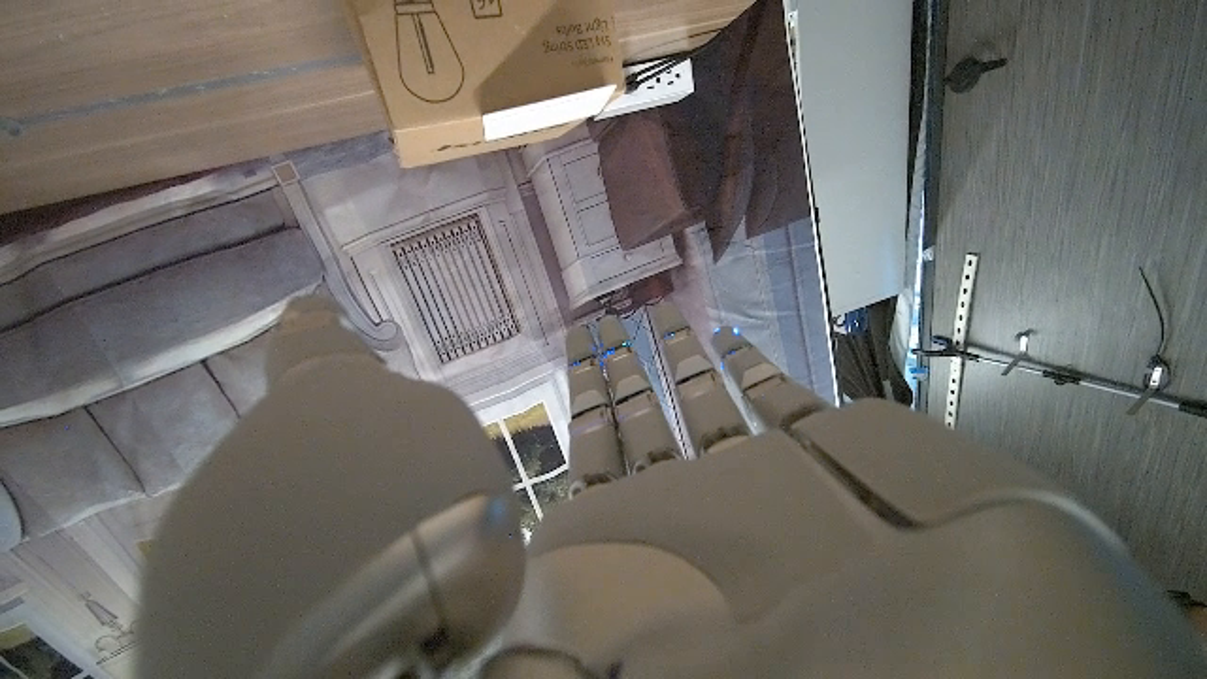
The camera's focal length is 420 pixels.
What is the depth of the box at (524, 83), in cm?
25.4
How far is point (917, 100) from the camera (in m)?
1.452
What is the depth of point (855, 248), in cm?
162.0
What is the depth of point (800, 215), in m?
0.741
